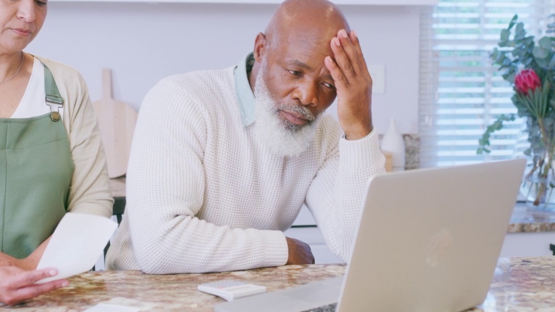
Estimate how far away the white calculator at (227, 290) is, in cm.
117.0
